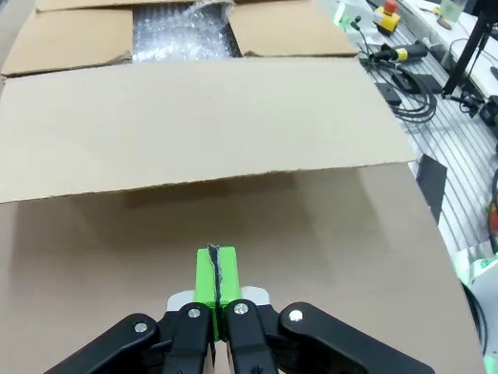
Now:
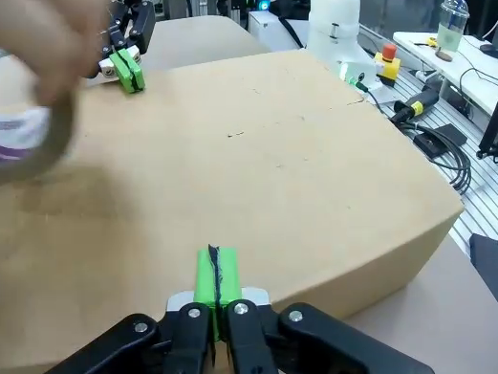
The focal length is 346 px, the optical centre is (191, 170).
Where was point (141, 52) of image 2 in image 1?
out of view
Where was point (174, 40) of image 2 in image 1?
out of view
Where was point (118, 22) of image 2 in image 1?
out of view
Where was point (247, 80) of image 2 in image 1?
out of view
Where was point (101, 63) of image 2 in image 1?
out of view
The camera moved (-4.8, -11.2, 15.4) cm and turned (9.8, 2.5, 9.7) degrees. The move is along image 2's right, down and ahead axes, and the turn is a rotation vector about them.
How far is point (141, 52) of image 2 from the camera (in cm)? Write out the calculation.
Same point in image 1: out of view, so can't triangulate
Depth by eye ≈ 32.2 cm
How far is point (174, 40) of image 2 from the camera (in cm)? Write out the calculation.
Same point in image 1: out of view, so can't triangulate
Depth by eye ≈ 65.3 cm
